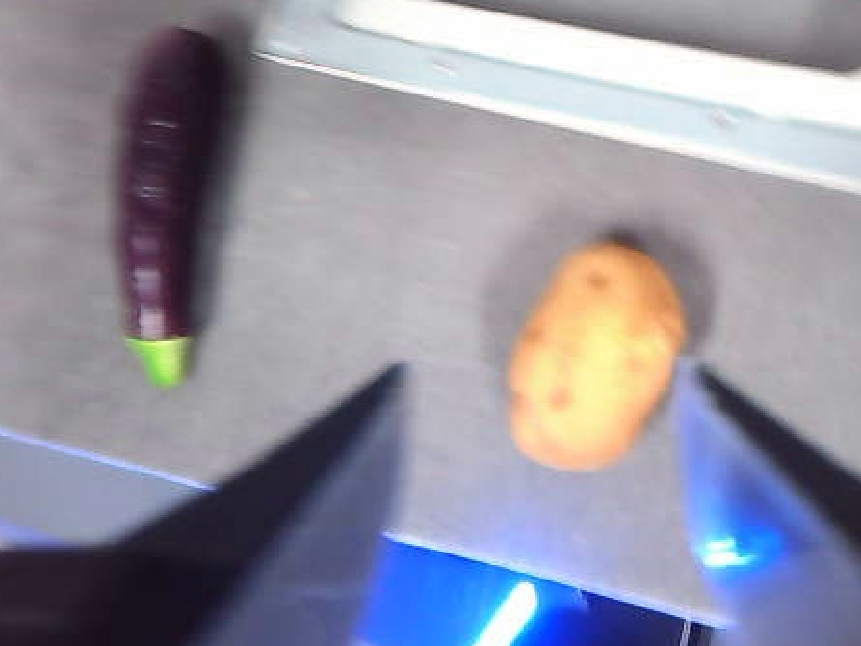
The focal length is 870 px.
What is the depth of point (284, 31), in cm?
38.9
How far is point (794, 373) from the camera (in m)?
0.373
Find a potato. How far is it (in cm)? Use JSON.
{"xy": [603, 334], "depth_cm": 34.6}
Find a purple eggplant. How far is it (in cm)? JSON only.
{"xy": [176, 103], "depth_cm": 40.2}
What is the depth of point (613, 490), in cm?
38.6
